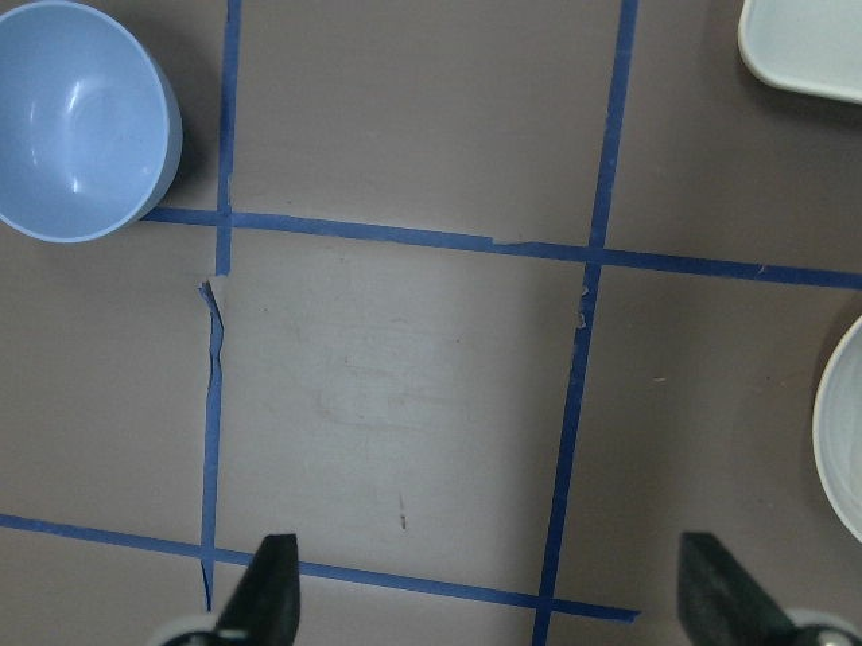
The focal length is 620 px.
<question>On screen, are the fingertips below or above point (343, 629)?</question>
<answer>above</answer>
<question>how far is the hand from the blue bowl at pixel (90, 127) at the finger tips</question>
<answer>0.39 metres</answer>
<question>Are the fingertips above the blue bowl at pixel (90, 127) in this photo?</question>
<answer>no</answer>
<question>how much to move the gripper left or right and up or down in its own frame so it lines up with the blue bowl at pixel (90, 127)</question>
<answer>0.24 metres left, then 0.16 metres up</answer>
